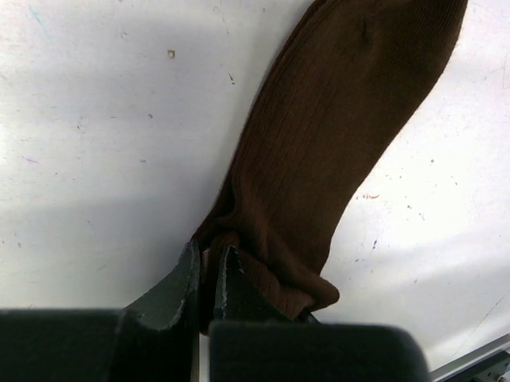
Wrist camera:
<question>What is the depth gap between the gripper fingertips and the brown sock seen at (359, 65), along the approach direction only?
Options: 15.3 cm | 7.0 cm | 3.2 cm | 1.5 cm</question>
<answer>7.0 cm</answer>
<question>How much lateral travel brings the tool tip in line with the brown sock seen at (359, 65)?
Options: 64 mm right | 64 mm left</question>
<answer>64 mm right</answer>
